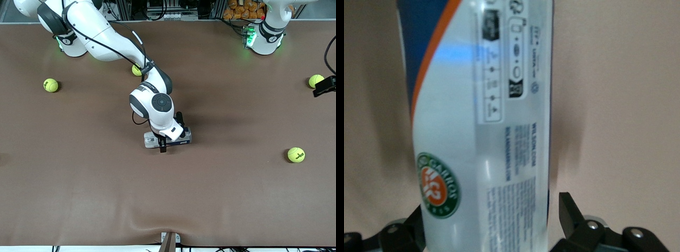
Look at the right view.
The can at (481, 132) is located 10.0 centimetres from the end effector's fingertips.
